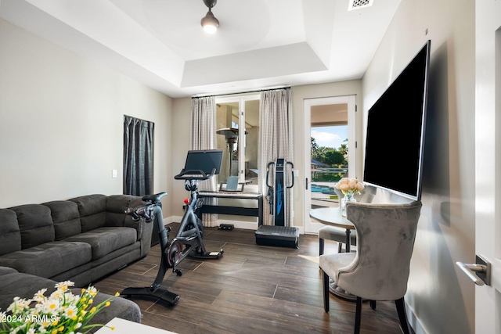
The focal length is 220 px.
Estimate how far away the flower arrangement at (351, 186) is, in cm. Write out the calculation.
Edges: (335, 186), (364, 186)
True size ≈ 28.5 cm
Size in pixels = 364 - 335 = 29 px
Depth = focal length · true size / size in pixels = 220 · 28.5 / 29 = 216.2 cm
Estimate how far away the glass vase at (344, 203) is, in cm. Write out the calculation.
Edges: (354, 194), (341, 213)
True size ≈ 24.7 cm
Size in pixels = √((354 - 341)² + (213 - 194)²) = 23 px
Depth = focal length · true size / size in pixels = 220 · 24.7 / 23 = 236.3 cm
